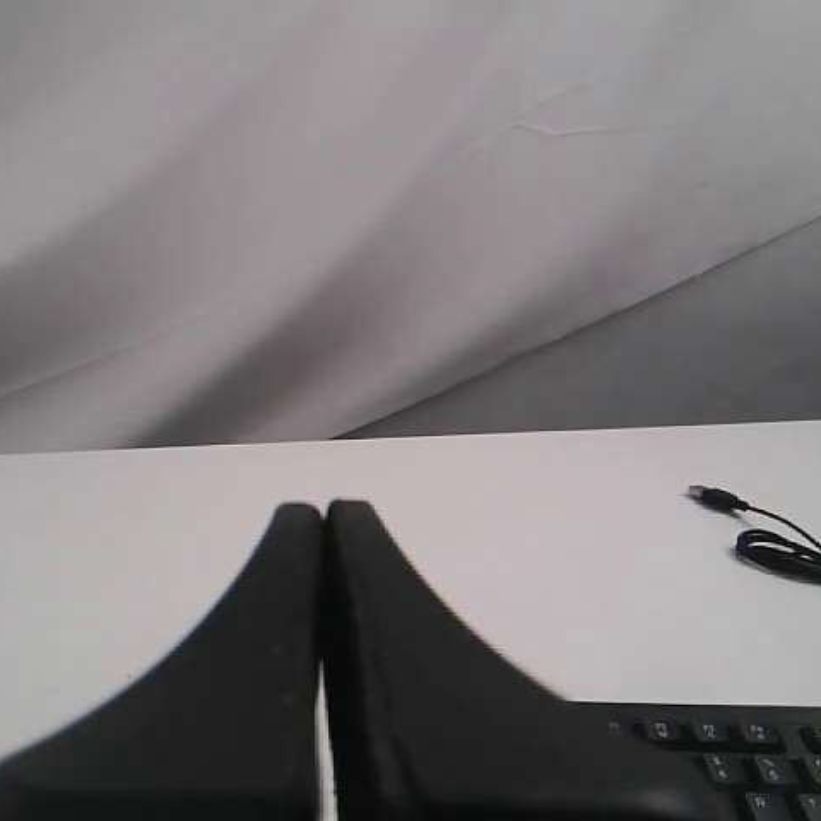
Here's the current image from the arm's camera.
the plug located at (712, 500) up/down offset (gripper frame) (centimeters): 14 down
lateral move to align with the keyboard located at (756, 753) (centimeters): 13 to the right
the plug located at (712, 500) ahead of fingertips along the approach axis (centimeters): 28
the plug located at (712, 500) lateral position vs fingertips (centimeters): 20 to the right
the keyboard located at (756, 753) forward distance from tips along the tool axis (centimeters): 10
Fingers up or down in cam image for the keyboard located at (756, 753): down
